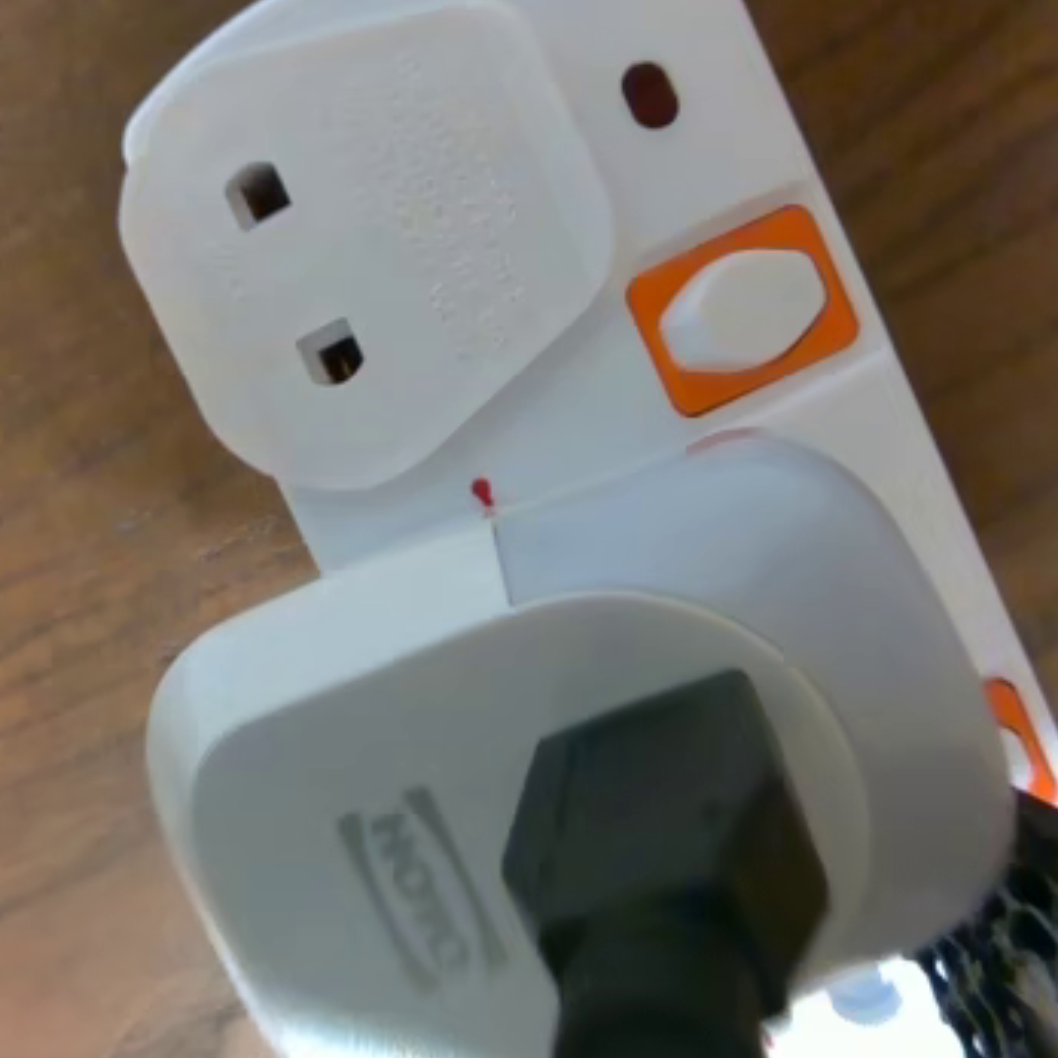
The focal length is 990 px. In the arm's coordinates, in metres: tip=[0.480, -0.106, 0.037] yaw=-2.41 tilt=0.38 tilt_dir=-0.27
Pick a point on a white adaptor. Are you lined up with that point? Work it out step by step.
White adaptor: at (486, 242)
Going straight down, the gripper lands at: (381, 891)
Gap right in the picture ≈ 0.007 m
Gap up in the picture ≈ 0.062 m
Picture right, in the arm's axes = (cos(yaw), sin(yaw)) = (cos(-2.41), sin(-2.41)) = (-0.744, -0.668)
Picture up, in the arm's axes = (-sin(yaw), cos(yaw)) = (0.668, -0.744)
Move = gap right × picture right + gap up × picture up = 0.007 × (-0.744, -0.668) + 0.062 × (0.668, -0.744) = (0.036, -0.051) m
Goal = tip + move = (0.480, -0.106) + (0.036, -0.051) = (0.516, -0.157) m
Distance to move = √(0.036² + (-0.051)²) = 0.062 m
Lined up (within 0.02 m)? 0.062 ≥ 0.02, so no
